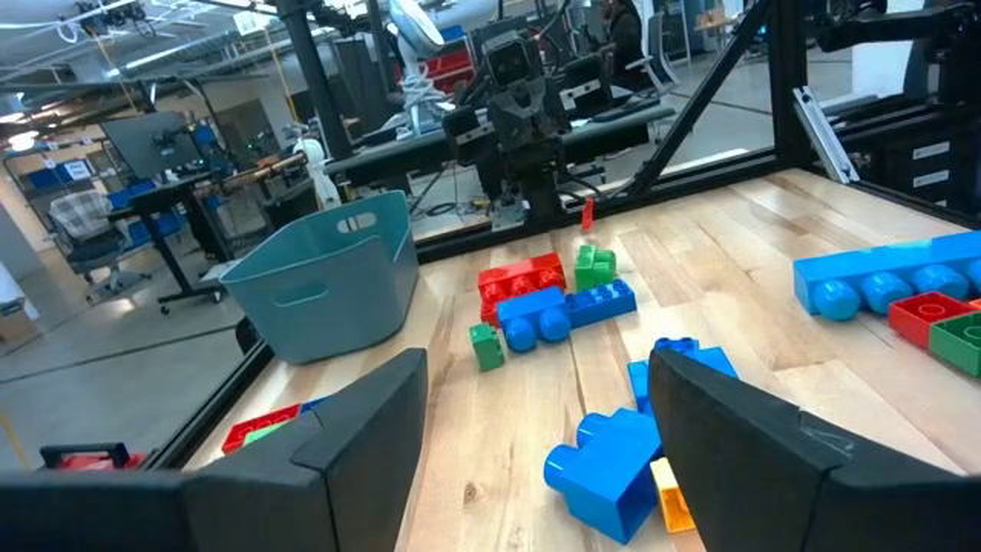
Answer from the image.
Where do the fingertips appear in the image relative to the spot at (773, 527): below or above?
Above.

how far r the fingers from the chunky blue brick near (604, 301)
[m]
0.367 m.

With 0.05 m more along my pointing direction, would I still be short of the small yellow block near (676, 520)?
Yes.

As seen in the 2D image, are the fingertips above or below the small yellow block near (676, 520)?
Above.

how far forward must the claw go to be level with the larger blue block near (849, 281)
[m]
0.250 m.

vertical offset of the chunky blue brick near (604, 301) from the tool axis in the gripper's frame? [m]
0.121 m down.

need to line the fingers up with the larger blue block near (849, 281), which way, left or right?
Right.

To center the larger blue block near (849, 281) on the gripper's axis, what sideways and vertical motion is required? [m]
0.255 m to the right; 0.071 m down.

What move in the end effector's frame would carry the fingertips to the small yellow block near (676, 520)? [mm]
83 mm to the right; 146 mm down; 99 mm forward.

